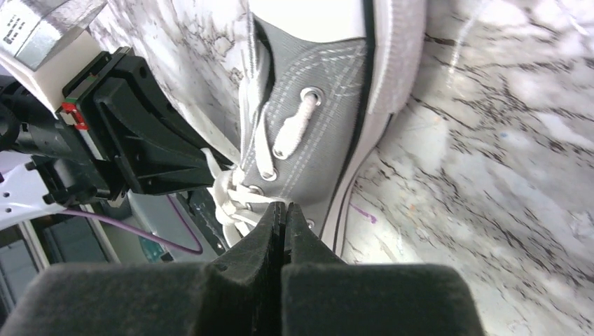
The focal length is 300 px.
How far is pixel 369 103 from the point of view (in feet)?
0.395

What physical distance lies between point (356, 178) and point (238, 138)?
0.435 ft

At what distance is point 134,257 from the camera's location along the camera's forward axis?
207.4cm

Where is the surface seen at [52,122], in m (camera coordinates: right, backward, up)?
(-0.165, -0.201, 0.031)

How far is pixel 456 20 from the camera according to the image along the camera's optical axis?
113 mm

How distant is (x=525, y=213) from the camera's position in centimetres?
12.3

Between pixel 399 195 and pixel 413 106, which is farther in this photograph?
pixel 399 195

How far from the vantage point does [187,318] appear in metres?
0.030

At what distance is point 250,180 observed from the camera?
0.518 ft

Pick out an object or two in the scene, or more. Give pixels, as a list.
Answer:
- white lace strands (228, 192)

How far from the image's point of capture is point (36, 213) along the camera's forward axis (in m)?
0.363

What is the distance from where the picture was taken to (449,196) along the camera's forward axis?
14.5 centimetres

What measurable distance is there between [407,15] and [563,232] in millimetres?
101

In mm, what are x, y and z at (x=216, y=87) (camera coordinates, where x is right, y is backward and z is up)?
(-73, -269, 73)

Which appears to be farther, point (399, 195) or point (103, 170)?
point (103, 170)

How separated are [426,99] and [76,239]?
2.376m

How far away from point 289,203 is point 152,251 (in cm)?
223.5

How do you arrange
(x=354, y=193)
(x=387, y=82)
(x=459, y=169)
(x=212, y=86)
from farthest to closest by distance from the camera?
(x=212, y=86), (x=354, y=193), (x=459, y=169), (x=387, y=82)
